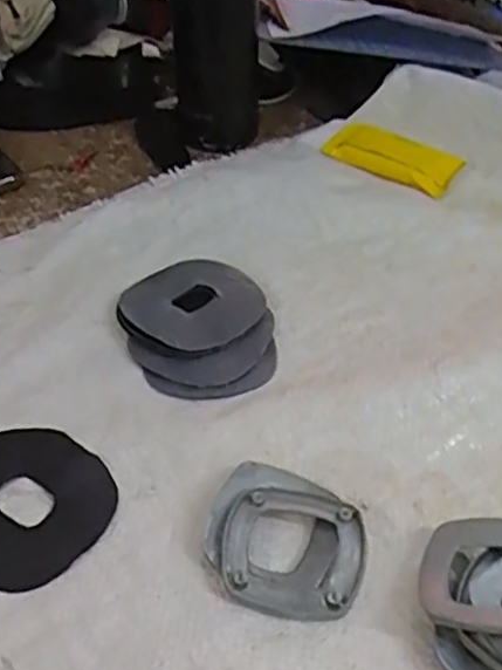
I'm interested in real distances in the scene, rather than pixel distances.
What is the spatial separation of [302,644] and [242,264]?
25.0 cm

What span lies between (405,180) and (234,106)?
0.146 meters

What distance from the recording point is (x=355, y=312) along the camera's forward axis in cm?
44.5

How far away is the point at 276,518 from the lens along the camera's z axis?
0.336m

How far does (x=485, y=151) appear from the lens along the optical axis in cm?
56.6

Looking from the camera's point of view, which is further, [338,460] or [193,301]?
[193,301]

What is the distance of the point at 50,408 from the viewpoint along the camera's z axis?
0.382 metres

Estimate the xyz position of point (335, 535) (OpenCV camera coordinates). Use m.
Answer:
(0.038, 0.090, 0.327)

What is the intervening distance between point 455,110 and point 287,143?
0.445ft

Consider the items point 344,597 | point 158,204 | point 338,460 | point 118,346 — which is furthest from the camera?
point 158,204

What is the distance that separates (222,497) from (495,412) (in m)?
0.153

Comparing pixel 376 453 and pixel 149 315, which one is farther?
pixel 149 315

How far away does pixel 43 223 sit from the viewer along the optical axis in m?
0.512

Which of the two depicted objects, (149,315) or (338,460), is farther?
(149,315)

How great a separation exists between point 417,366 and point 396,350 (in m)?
0.019

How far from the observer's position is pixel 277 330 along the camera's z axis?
432mm

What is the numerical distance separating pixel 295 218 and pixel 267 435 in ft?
0.634

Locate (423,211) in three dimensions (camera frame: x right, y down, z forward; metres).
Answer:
(0.123, -0.088, 0.521)

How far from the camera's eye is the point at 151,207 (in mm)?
519

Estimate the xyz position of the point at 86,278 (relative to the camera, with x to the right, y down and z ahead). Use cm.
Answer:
(-10.6, -3.7, 46.1)

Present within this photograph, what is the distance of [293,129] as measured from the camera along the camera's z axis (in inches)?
24.32

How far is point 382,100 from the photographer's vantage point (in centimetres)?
60.4

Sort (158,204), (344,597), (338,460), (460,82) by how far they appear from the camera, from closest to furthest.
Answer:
(344,597) < (338,460) < (158,204) < (460,82)
